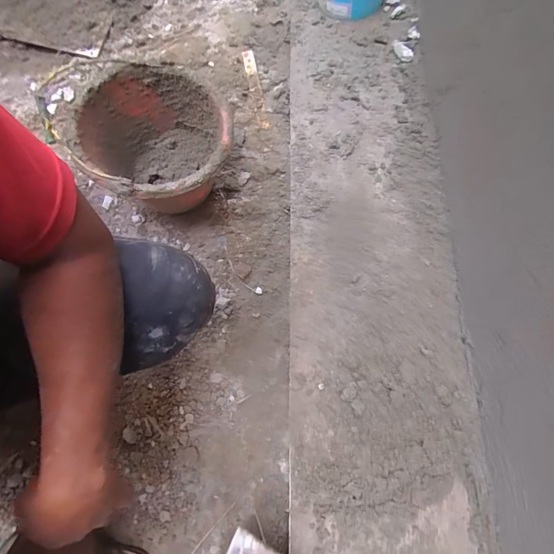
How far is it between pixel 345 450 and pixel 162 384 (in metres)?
0.38

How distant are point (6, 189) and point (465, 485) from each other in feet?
2.29

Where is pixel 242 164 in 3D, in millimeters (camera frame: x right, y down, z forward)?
(-85, -272, 801)

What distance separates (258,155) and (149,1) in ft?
2.00

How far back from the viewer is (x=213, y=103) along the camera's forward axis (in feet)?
2.05

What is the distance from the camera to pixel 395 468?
1.657ft

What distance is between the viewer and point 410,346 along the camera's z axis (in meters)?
0.59

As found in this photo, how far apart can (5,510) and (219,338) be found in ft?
1.66

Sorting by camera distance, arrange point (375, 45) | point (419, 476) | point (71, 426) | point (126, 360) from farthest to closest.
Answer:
point (375, 45) > point (419, 476) > point (126, 360) > point (71, 426)

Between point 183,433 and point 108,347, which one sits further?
point 183,433

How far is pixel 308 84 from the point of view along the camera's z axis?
797mm

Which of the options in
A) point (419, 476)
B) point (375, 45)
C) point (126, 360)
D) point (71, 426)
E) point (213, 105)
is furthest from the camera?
point (375, 45)

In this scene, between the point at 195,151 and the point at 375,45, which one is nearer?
the point at 195,151

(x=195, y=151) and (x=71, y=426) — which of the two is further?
(x=195, y=151)

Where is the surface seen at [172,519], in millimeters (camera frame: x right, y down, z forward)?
(-194, 449, 613)

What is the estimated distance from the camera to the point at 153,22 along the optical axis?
3.061ft

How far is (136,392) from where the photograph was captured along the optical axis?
671 mm

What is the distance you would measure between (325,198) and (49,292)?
528 mm

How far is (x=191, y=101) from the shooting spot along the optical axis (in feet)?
2.19

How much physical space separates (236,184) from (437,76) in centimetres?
49.6

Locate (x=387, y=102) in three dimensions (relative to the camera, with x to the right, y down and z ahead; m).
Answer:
(0.252, -0.400, 0.758)

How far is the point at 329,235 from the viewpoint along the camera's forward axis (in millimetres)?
669

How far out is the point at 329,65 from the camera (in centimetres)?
79.9
